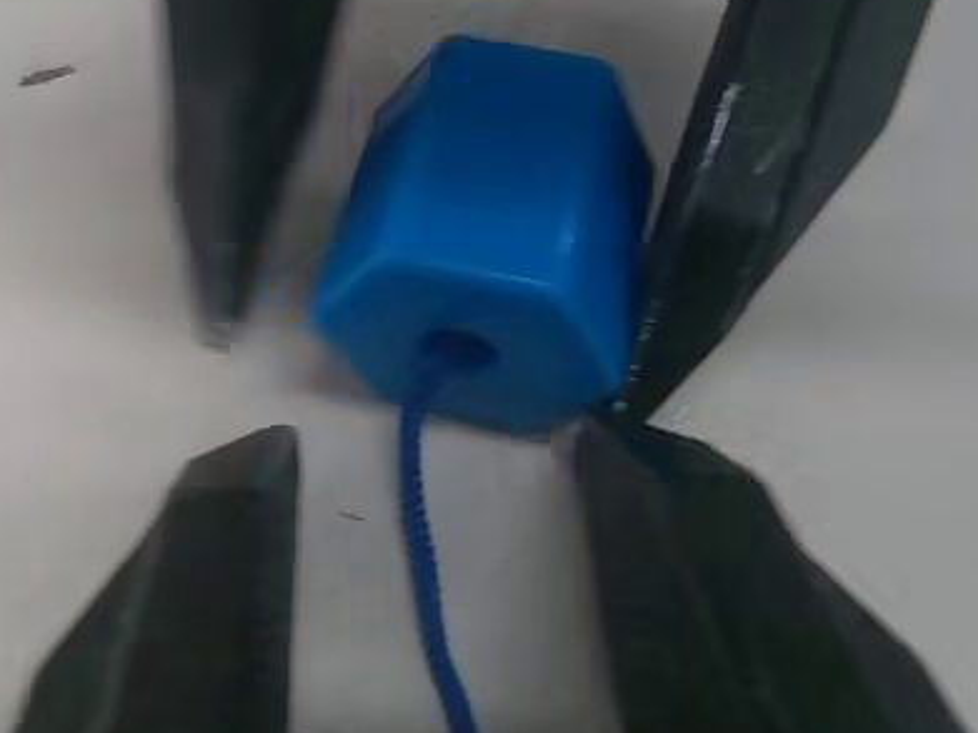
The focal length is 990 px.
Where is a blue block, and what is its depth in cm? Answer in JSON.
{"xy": [491, 223], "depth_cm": 9.0}
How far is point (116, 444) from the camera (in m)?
0.105
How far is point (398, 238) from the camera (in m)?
0.090
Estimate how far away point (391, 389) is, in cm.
10.4
